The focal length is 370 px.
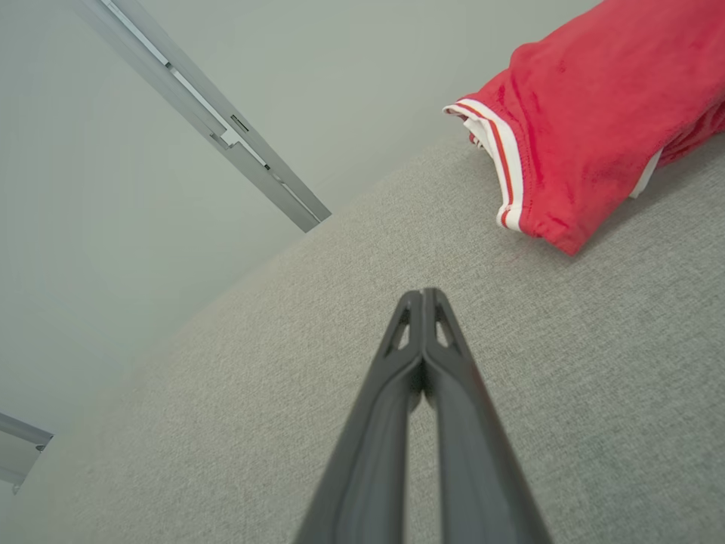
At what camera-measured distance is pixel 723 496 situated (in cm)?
10.6

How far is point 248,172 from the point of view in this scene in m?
0.738

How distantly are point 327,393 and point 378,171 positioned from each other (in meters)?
0.575

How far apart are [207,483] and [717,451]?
29.1cm

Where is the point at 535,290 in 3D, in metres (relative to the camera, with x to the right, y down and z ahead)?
(0.094, 0.010, 0.194)

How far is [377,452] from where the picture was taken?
0.203 feet

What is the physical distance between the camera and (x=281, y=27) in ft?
1.984

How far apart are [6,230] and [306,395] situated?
0.837m

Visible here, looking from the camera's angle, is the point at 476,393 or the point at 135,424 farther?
the point at 135,424

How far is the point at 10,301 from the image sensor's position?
87.7cm

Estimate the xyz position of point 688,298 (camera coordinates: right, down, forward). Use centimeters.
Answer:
(14.0, 1.2, 14.3)

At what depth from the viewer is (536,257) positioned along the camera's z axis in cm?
20.6

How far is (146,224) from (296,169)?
0.319m

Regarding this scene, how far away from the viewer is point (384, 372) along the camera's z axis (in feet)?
0.253

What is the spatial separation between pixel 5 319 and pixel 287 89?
0.826 metres

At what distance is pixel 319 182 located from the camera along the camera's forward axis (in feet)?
2.494

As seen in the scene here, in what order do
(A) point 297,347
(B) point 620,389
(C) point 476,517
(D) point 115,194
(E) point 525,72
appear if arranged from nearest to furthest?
(C) point 476,517 < (B) point 620,389 < (E) point 525,72 < (A) point 297,347 < (D) point 115,194

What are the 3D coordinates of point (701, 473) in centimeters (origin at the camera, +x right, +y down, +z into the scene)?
(11.7, 7.0, 11.2)

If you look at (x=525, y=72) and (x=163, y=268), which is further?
(x=163, y=268)

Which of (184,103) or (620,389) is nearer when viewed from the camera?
(620,389)

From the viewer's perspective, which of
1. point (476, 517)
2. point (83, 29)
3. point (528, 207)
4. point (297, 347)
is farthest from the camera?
point (83, 29)

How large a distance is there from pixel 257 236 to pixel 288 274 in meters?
0.438

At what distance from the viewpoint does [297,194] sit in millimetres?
774
